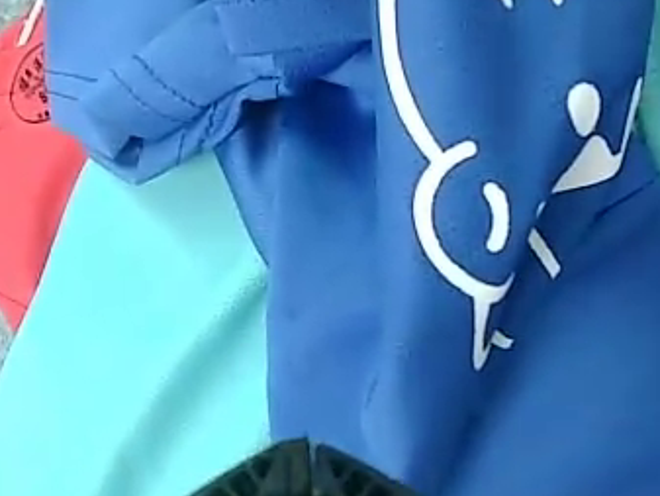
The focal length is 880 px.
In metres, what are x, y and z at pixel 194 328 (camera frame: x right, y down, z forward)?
(-0.035, 0.021, 0.226)

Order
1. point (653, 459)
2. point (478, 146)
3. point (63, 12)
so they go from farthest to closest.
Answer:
point (63, 12) → point (653, 459) → point (478, 146)

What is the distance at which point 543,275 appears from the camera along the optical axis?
0.193 meters

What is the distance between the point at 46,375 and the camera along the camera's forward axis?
0.879 ft

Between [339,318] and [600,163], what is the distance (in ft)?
0.209

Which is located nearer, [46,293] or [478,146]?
[478,146]

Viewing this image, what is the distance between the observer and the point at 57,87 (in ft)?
0.895

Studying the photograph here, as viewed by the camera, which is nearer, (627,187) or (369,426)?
(369,426)

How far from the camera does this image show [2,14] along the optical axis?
329mm

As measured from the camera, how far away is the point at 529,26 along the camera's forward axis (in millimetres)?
161

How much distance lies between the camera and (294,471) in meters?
0.121

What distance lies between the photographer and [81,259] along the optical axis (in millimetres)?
262

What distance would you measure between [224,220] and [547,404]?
0.092m

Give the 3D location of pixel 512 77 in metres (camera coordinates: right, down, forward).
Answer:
(0.032, -0.030, 0.157)

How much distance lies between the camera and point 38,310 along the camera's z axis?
278 mm
